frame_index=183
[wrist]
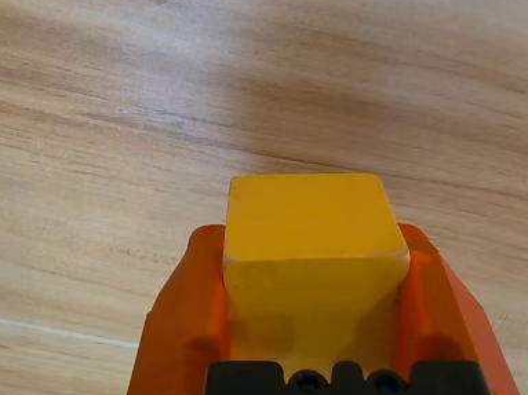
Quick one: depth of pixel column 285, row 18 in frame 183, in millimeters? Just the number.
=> 167
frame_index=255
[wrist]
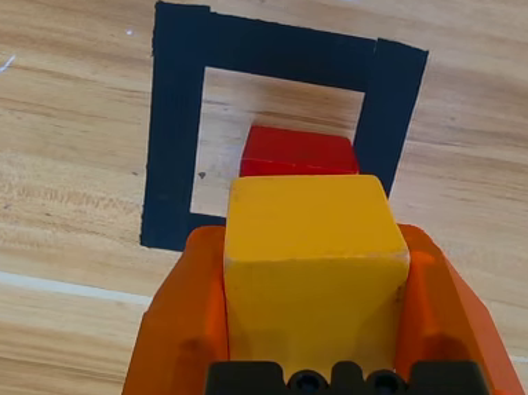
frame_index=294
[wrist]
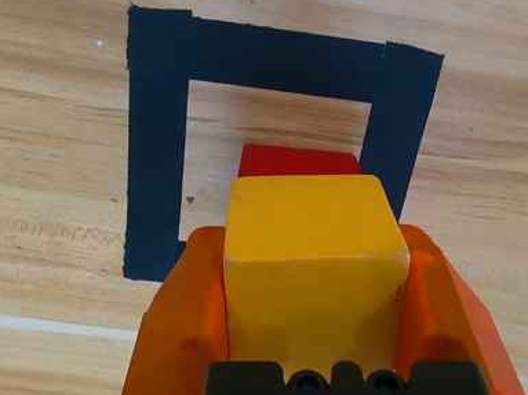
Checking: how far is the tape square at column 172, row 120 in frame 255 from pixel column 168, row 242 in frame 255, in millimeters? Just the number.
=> 56
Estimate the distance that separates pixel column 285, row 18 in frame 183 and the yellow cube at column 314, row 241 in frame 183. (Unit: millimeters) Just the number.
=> 80
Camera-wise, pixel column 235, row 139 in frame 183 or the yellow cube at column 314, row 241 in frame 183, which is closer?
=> yellow cube at column 314, row 241 in frame 183
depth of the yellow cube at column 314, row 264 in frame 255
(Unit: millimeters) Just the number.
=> 116
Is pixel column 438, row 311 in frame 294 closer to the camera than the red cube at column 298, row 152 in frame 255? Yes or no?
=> yes
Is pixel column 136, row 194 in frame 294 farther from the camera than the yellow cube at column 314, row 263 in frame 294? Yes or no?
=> yes
